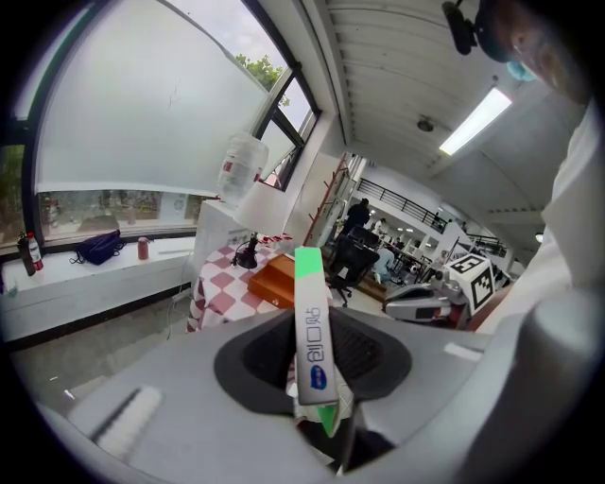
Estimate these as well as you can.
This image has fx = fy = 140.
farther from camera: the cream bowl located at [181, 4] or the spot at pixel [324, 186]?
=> I can't find the cream bowl in this picture.
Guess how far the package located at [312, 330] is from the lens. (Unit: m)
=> Approx. 0.09 meters.
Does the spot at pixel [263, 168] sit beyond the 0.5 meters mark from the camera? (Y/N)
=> Y.
